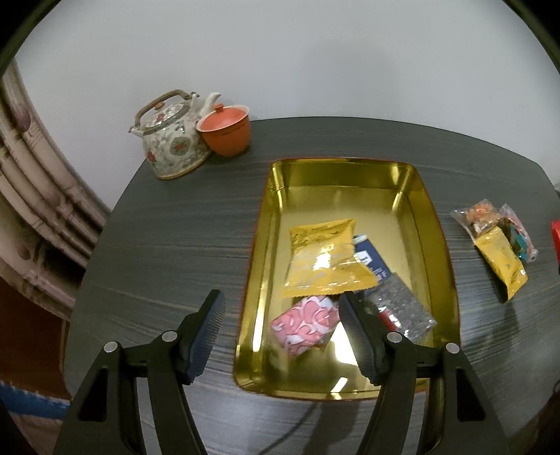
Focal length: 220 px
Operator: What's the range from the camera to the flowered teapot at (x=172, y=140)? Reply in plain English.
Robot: The depth is 287 millimetres.
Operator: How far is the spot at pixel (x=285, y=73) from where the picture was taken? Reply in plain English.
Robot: Estimated at 317 millimetres.
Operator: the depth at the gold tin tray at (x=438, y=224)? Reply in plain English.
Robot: About 167 millimetres from the camera.
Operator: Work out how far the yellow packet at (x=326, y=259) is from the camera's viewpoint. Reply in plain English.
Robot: 169 millimetres from the camera.
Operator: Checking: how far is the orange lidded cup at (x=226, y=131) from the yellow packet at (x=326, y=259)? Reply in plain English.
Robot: My estimate is 239 millimetres.
